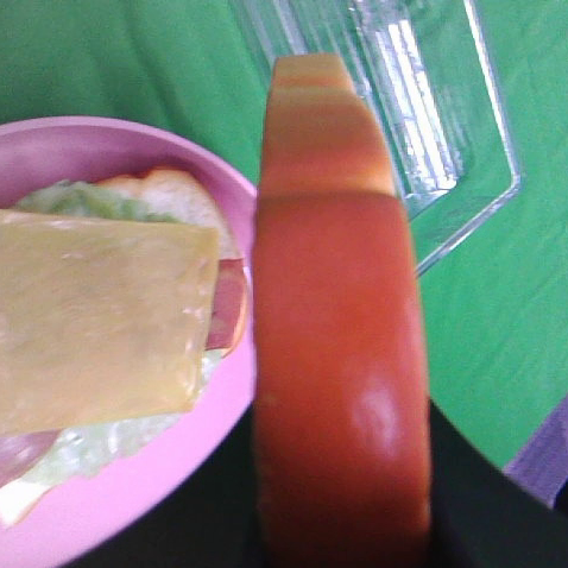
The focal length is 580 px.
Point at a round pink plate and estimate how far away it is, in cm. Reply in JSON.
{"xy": [6, 161], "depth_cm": 22.2}
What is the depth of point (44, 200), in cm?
22.4
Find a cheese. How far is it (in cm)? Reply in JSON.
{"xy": [95, 305], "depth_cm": 23.4}
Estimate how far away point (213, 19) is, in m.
0.294
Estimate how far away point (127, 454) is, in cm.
24.6
